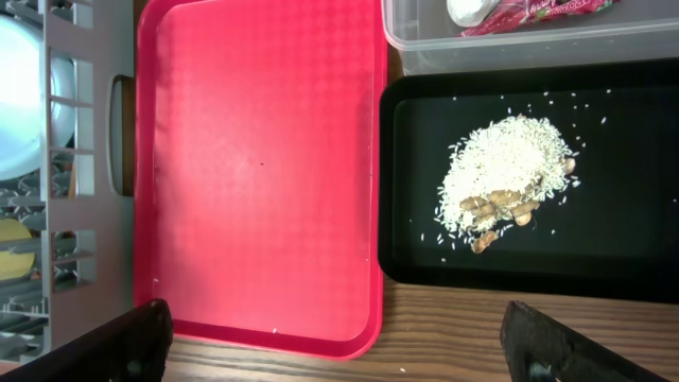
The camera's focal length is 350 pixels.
**What is the lateral distance, with direction, from the gripper tips to the black tray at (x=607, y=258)? (in cm)**
23.6cm right

**How far does the hand have to reach forward to get level with the black tray? (in cm)**
approximately 17.6cm

